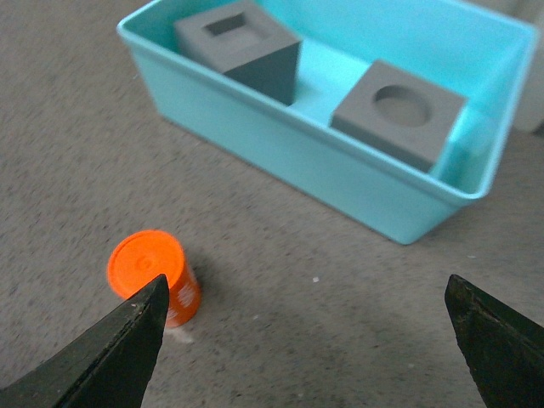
**How far is the point at [348, 338] from where the picture was taken, in mm?**
~262mm

**How far is the point at [39, 193] from where the picture was taken, in mm?**
~313mm

**How far is the point at [394, 342] from where the picture was taken, in mm?**
~263mm

